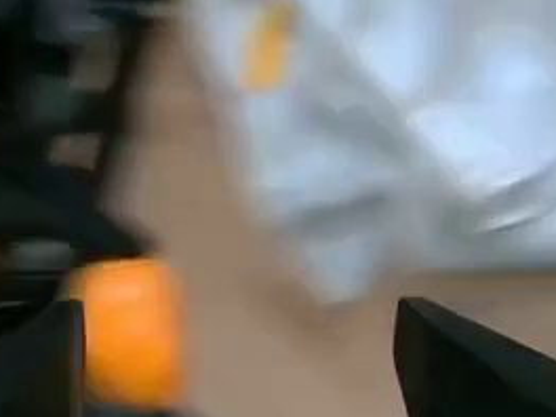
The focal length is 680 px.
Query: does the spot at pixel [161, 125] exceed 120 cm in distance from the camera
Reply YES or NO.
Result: NO.
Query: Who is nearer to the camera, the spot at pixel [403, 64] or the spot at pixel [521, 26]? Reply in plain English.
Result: The spot at pixel [521, 26] is nearer.
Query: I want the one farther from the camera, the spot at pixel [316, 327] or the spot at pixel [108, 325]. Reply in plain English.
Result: The spot at pixel [316, 327] is more distant.
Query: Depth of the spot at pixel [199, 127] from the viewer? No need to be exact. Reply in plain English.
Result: The spot at pixel [199, 127] sits about 57 cm away.
